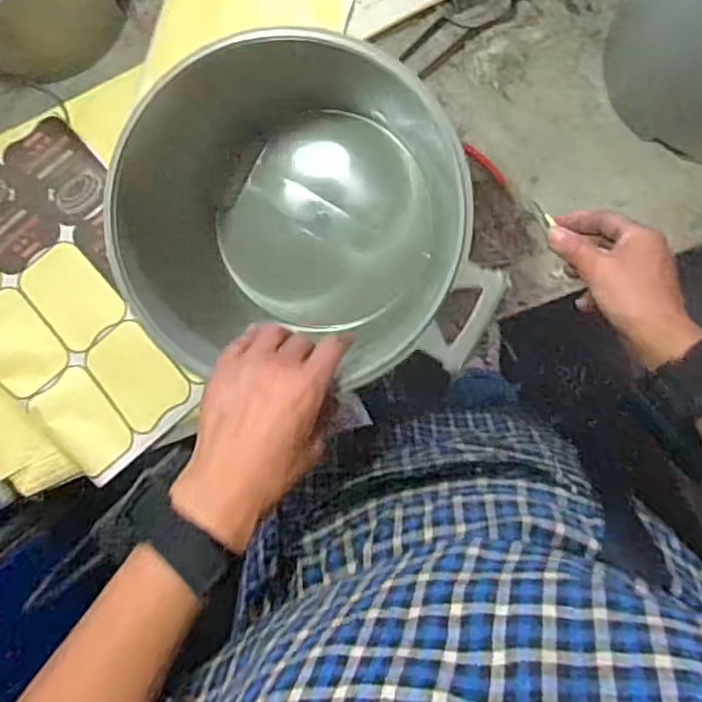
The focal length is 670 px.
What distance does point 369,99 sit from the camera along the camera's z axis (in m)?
0.596

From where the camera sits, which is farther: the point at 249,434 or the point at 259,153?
the point at 259,153

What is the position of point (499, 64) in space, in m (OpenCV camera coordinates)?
(0.156, -0.300, 0.669)

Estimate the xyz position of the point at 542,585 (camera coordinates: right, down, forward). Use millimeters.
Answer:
(80, 96, 314)

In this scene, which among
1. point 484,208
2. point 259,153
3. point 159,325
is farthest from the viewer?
point 484,208

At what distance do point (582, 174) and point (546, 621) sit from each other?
511mm

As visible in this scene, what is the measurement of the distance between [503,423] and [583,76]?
1.196ft

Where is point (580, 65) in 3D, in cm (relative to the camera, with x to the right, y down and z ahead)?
(23.6, -29.4, 66.3)

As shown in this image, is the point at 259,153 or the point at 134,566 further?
the point at 259,153

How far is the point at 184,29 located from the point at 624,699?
645 millimetres

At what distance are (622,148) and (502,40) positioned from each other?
0.543 ft

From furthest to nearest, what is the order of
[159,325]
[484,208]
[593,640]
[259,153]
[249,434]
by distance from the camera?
[484,208]
[259,153]
[159,325]
[249,434]
[593,640]

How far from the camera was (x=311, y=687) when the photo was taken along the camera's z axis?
0.290 m

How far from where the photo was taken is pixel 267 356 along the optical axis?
0.420 metres

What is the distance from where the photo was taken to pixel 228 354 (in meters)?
0.429

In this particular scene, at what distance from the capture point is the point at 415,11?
0.631m

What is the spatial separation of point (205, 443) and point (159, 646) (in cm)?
10.0

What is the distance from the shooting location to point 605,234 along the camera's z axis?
18.92 inches

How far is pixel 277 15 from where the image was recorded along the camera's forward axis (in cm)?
63.5

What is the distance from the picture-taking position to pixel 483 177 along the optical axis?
0.679m

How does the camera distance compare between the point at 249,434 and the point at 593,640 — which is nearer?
the point at 593,640

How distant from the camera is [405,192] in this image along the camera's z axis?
2.037 feet

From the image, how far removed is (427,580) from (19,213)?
1.830ft
